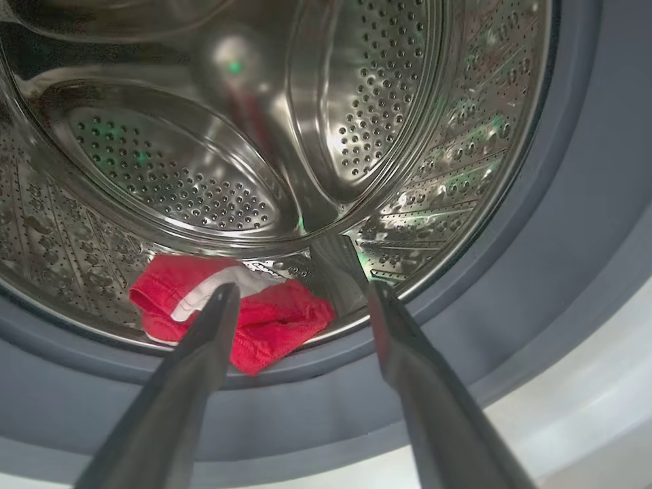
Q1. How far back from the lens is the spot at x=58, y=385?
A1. 16.8 centimeters

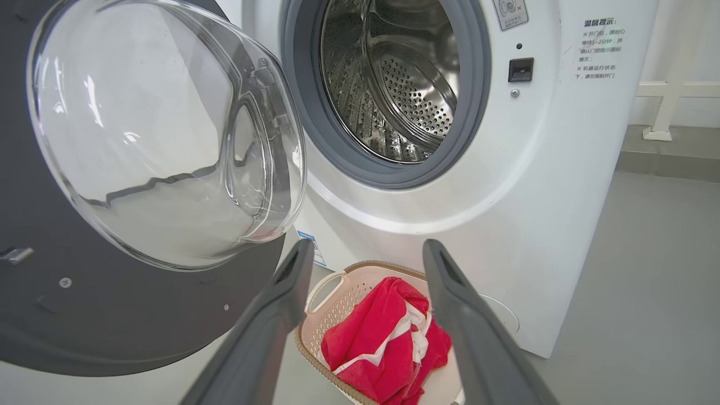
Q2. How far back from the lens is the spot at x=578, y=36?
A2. 22.3 centimeters

